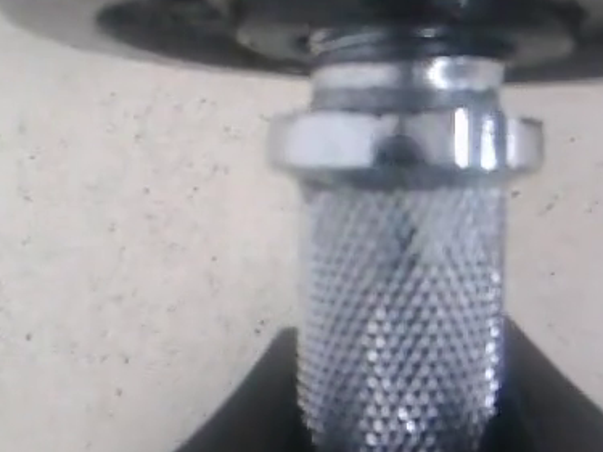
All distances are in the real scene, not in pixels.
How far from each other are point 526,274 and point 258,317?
5.9 centimetres

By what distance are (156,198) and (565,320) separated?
0.310ft

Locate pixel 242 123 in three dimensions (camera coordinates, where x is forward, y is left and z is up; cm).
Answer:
(18.0, 1.3, 2.3)

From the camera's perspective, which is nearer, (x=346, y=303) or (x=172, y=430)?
(x=346, y=303)

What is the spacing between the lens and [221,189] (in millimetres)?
180

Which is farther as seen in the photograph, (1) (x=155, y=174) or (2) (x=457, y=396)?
(1) (x=155, y=174)

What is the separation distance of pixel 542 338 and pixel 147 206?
93 mm

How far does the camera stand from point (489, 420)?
90 millimetres

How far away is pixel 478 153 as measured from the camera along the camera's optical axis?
0.083 m

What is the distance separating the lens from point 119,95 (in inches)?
7.55

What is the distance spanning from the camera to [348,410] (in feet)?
0.293

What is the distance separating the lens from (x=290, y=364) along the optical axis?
0.105 meters

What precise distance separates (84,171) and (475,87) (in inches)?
5.10

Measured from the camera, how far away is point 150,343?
18.3 centimetres

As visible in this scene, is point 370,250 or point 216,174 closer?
point 370,250

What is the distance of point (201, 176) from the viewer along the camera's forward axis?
0.182 m

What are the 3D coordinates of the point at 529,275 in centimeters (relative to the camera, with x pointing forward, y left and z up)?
(15.4, -4.6, -1.0)

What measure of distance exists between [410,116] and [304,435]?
40 mm

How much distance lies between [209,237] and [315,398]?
0.302ft

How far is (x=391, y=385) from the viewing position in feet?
0.284

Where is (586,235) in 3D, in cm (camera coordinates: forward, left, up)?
(15.1, -5.6, -0.2)
